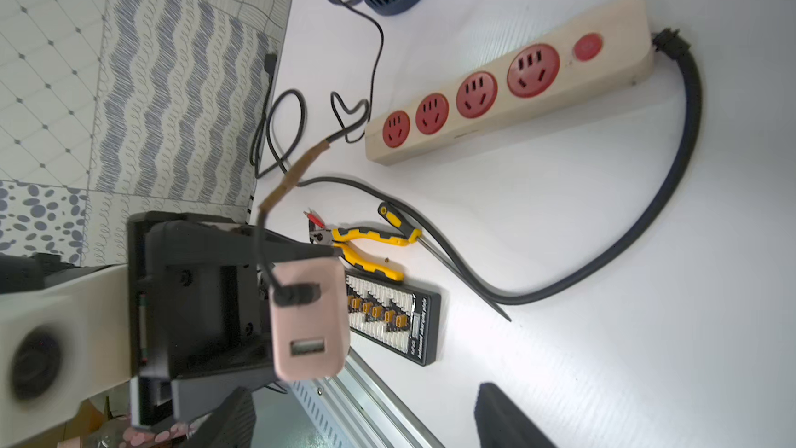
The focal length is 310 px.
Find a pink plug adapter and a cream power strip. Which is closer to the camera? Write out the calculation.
Pink plug adapter: pixel (309, 328), depth: about 11.2 cm
Cream power strip: pixel (592, 57), depth: about 21.2 cm
Compare the depths: 11.2 < 21.2
Answer: pink plug adapter
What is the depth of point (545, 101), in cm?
23.8
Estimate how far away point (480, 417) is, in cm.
9.5
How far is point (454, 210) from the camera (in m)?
0.310
